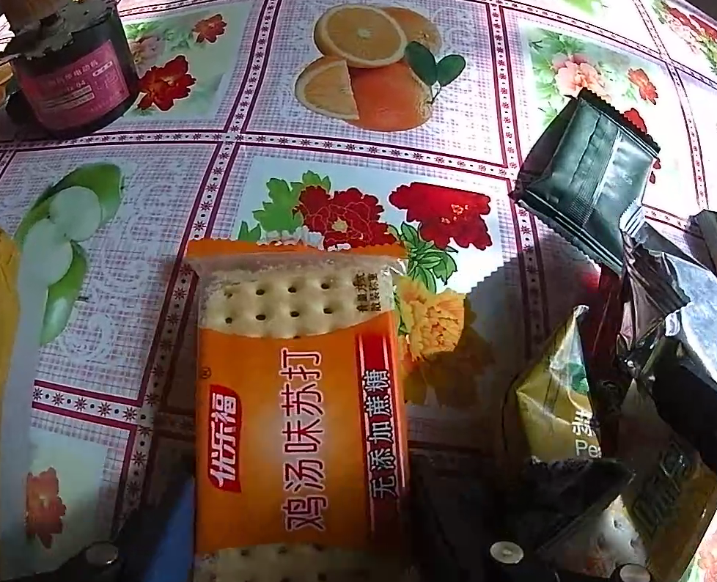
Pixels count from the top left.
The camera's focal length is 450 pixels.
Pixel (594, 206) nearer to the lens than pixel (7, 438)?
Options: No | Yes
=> No
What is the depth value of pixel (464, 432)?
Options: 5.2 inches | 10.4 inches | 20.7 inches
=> 5.2 inches
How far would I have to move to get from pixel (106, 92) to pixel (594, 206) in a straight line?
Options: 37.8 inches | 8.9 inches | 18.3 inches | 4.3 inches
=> 8.9 inches
